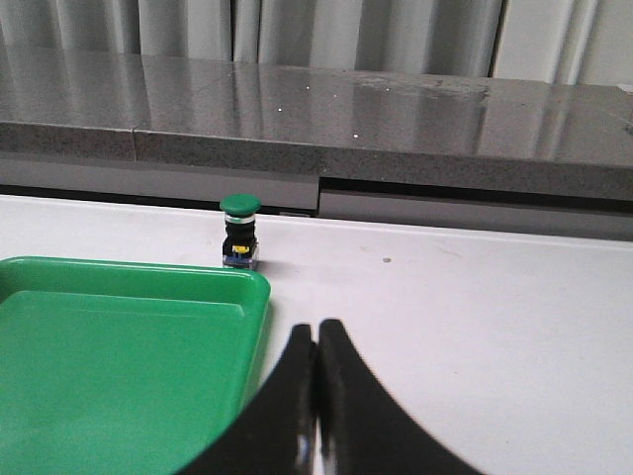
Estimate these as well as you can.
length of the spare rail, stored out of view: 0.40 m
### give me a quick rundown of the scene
A green tray sits at the left on a white surface, with a small black object with a green top just behind it. A dark grey slab runs across the back in front of grey vertical folds or panels. Dark gripper fingers poke in from the bottom, and the right side of the white surface is mostly clear.

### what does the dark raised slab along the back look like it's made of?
Polished stone, or a stone-look finish

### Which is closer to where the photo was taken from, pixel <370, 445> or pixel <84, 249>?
Pixel <370, 445>

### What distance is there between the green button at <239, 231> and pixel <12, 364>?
20.5 centimeters

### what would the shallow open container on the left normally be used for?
Holding or carrying items

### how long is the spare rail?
0.40 m

